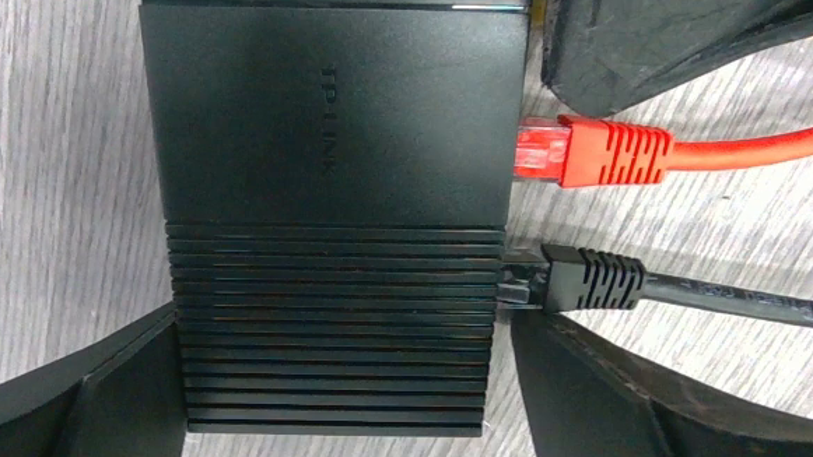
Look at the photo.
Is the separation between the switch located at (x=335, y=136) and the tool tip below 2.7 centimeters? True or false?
false

